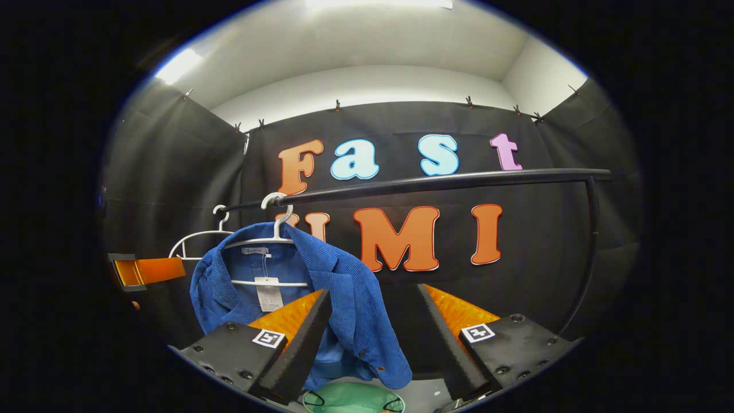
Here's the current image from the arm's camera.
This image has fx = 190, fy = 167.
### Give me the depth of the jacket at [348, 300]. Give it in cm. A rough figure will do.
The image puts the jacket at [348, 300] at a depth of 29 centimeters.

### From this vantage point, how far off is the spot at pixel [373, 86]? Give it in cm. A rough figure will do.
Along the camera's viewing axis, the spot at pixel [373, 86] is 106 centimeters out.

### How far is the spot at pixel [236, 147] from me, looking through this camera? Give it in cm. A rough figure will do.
The spot at pixel [236, 147] has a depth from the camera of 84 centimeters.

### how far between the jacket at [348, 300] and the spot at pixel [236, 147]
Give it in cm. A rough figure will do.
Taking depth into account, the jacket at [348, 300] and the spot at pixel [236, 147] are 112 centimeters apart.

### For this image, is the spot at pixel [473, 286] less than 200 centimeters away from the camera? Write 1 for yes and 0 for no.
1

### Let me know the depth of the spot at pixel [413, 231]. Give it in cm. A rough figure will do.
From the viewpoint of this photo, the spot at pixel [413, 231] is 77 centimeters away.

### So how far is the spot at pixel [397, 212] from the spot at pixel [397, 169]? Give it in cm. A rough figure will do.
The direct distance between the spot at pixel [397, 212] and the spot at pixel [397, 169] works out to 22 centimeters.

